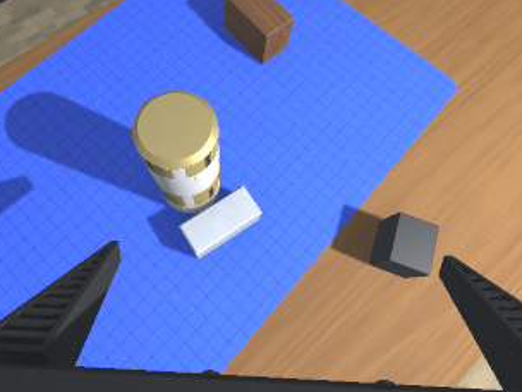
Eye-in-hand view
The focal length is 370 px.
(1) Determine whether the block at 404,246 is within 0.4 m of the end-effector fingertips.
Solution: yes
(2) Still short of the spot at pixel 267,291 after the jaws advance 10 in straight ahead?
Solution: no
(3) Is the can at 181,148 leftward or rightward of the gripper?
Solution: left
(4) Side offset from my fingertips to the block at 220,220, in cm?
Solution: left by 3.4 cm
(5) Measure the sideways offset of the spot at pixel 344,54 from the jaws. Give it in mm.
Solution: right by 90 mm
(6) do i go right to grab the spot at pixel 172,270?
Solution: no
